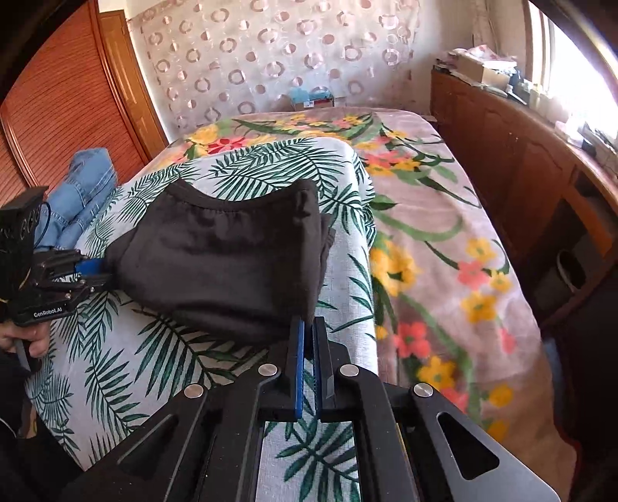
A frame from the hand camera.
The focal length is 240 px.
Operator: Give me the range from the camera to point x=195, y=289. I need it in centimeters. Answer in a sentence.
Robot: In this image, the depth of point x=195, y=289 is roughly 15.1 cm.
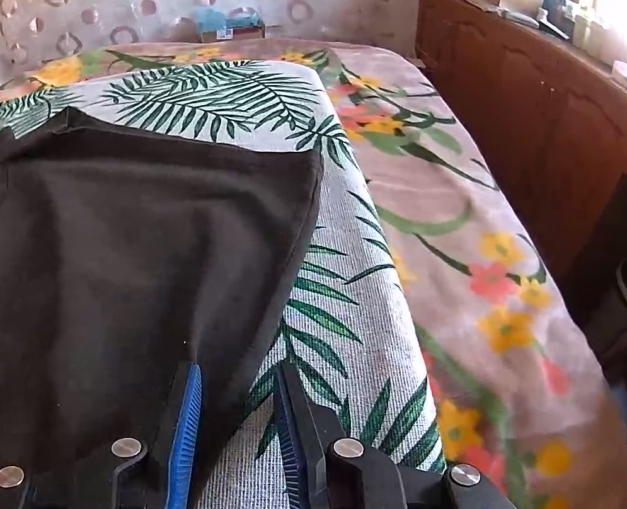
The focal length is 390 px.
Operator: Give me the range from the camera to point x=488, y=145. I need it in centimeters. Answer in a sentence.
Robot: In this image, the depth of point x=488, y=145 is roughly 135.7 cm.
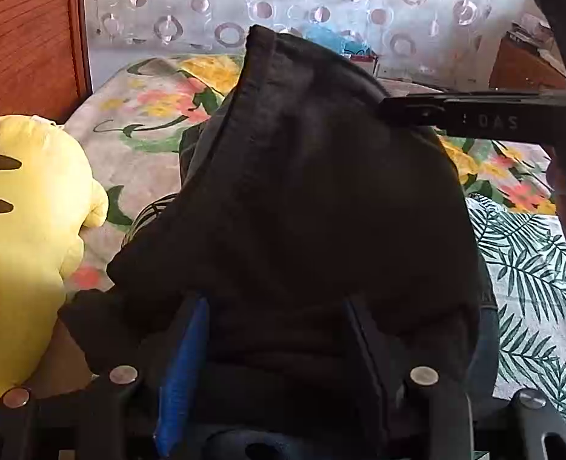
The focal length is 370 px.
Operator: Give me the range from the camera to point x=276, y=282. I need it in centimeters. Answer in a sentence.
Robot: In this image, the depth of point x=276, y=282 is roughly 13.5 cm.
